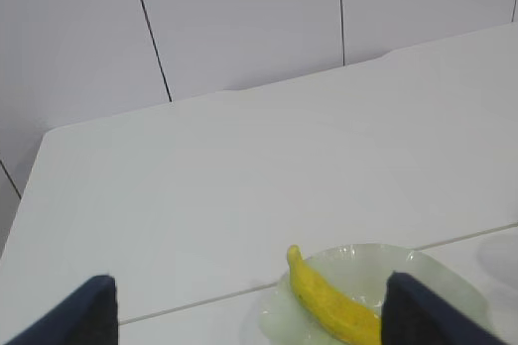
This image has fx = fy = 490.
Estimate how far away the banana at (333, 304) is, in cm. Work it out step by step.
True size ≈ 3.8 cm
Opposite edges: (319, 321), (343, 294)
Size in the image = √((343 − 319)² + (321 − 294)²) = 36 px
Depth = focal length × true size ÷ size in the image = 490 × 3.8 ÷ 36 = 51.7 cm
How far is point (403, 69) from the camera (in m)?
1.02
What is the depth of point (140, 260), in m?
0.69
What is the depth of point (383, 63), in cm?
106.9
